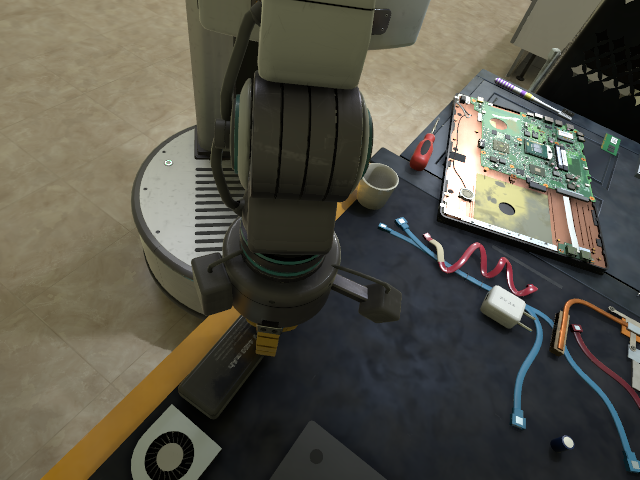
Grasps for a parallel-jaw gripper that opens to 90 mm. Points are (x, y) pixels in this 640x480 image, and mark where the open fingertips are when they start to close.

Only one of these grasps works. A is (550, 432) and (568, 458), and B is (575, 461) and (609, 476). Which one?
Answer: A

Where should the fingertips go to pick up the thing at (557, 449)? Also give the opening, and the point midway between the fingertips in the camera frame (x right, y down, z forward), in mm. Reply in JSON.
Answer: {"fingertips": [[549, 427], [568, 463]], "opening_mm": 35, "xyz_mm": [246, 212, 415]}

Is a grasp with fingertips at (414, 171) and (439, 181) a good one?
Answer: No

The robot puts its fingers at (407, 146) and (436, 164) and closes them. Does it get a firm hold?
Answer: Yes

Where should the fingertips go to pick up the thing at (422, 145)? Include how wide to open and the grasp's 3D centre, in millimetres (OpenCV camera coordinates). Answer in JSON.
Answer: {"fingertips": [[408, 148], [435, 160]], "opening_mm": 48, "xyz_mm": [169, -142, 667]}

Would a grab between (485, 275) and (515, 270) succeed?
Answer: No

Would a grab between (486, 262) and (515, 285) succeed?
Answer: Yes

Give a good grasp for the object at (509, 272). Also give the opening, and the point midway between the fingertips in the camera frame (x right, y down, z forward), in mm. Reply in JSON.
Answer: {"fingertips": [[483, 266], [518, 279]], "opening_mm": 49, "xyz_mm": [244, 44, 543]}

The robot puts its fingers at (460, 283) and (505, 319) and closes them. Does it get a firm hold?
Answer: No

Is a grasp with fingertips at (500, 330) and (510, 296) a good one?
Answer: Yes

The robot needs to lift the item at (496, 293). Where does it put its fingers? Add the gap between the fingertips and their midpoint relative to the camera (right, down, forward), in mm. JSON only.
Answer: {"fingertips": [[475, 293], [537, 333]], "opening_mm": 84, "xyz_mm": [232, 91, 503]}

